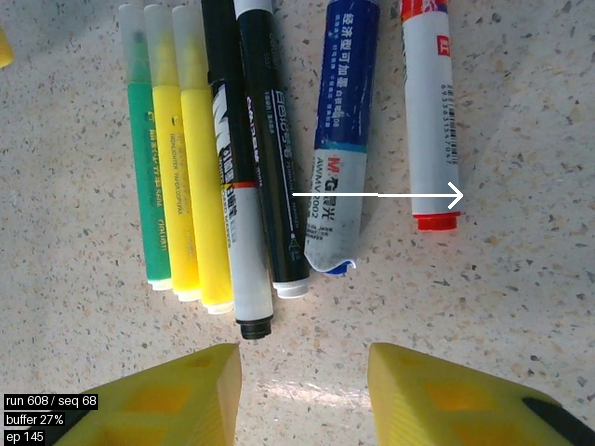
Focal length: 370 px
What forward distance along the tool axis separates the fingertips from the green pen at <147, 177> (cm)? 10 cm.
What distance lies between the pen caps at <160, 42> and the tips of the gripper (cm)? 15 cm.
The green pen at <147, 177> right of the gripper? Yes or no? No.
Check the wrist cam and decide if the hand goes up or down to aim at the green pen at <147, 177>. Up.
